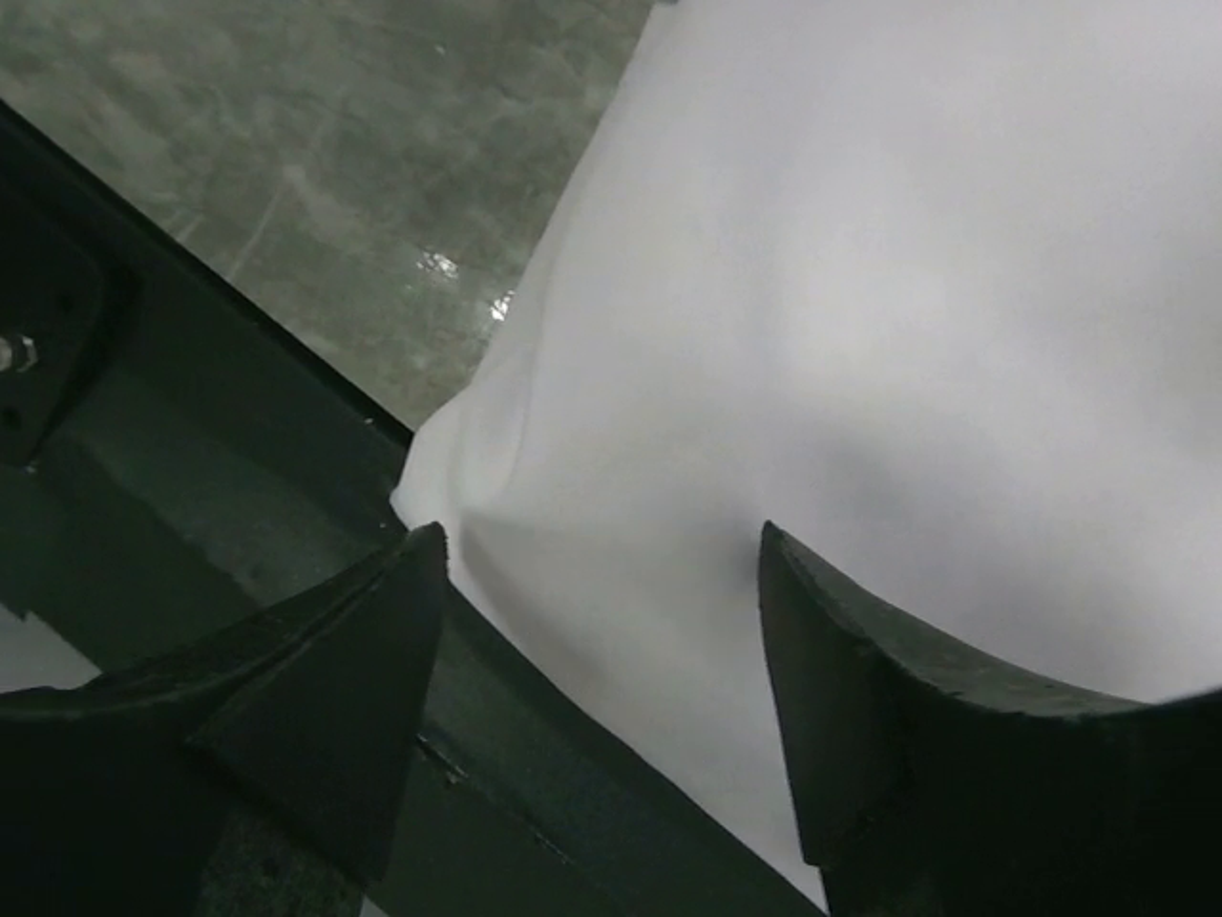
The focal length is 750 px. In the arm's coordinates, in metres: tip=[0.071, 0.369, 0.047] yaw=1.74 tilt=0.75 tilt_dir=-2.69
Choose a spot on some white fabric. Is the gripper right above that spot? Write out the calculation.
White fabric: at (871, 285)
Where the gripper would land: (625, 525)
Offset right in the image ≈ 0.050 m
Offset up in the image ≈ 0.051 m
Image right, in the arm's axes = (cos(yaw), sin(yaw)) = (cos(1.74), sin(1.74)) = (-0.168, 0.986)
Image up, in the arm's axes = (-sin(yaw), cos(yaw)) = (-0.986, -0.168)
Move = offset right × image right + offset up × image up = 0.050 × (-0.168, 0.986) + 0.051 × (-0.986, -0.168) = (-0.059, 0.041) m
New position = tip + move = (0.071, 0.369) + (-0.059, 0.041) = (0.012, 0.410) m
Distance to move = √((-0.059)² + 0.041²) = 0.072 m
Lined up (within 0.02 m)? 0.072 ≥ 0.02, so no
